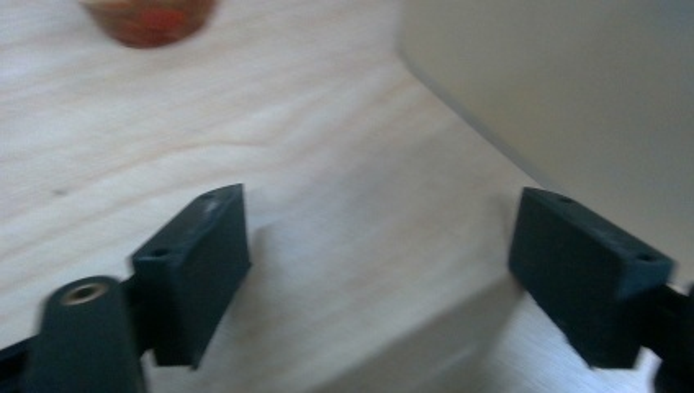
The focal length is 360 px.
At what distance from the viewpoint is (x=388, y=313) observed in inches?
3.81

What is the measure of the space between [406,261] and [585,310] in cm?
4.5

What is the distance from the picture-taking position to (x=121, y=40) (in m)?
0.136

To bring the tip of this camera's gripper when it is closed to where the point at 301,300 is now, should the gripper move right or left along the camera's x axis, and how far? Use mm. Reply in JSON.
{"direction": "left", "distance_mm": 22}

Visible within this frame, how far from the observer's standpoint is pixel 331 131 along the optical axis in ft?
0.399

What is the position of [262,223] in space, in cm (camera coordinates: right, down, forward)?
(-2.5, 0.8, 10.7)

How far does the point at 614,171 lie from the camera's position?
0.094 metres

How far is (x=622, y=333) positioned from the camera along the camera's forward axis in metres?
0.063

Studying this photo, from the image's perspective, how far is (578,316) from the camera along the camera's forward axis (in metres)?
0.070

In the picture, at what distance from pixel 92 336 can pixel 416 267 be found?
0.076 m

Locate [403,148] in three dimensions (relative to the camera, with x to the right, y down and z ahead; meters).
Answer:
(0.019, -0.016, 0.119)

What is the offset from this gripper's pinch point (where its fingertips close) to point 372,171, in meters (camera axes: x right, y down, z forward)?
(-0.001, -0.016, 0.002)

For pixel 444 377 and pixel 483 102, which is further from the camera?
pixel 483 102

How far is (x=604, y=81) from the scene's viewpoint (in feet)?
0.272

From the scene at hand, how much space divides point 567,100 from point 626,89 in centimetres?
1.4

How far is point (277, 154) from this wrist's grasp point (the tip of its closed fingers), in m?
0.039

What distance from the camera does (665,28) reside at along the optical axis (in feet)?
0.228

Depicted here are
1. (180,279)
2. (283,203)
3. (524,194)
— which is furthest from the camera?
(283,203)

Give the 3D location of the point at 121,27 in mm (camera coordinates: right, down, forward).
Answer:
(-84, -63, 131)

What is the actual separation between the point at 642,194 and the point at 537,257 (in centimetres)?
3.8

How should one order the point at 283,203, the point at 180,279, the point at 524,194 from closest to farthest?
the point at 180,279, the point at 524,194, the point at 283,203

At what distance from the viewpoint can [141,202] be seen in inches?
4.34

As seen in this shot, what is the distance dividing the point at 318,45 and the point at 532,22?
0.079m

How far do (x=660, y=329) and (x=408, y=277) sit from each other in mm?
54

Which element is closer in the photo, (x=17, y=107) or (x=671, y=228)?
(x=671, y=228)

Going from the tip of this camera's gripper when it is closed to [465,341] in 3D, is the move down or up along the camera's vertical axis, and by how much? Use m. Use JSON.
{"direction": "down", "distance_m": 0.031}
